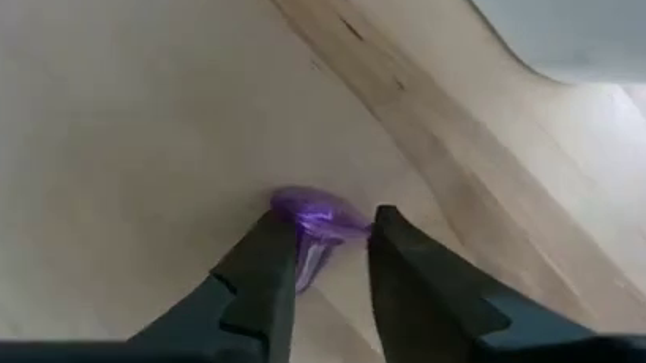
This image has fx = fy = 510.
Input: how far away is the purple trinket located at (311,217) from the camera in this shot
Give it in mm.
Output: Roughly 88 mm.
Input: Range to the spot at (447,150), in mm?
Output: Somewhere near 96 mm.
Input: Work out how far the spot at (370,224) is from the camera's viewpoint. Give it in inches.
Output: Roughly 3.7 in.
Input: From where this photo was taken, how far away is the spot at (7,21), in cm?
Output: 7.3 cm from the camera.
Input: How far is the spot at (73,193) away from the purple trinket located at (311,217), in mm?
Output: They're about 38 mm apart.
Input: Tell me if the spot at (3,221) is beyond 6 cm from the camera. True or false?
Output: True
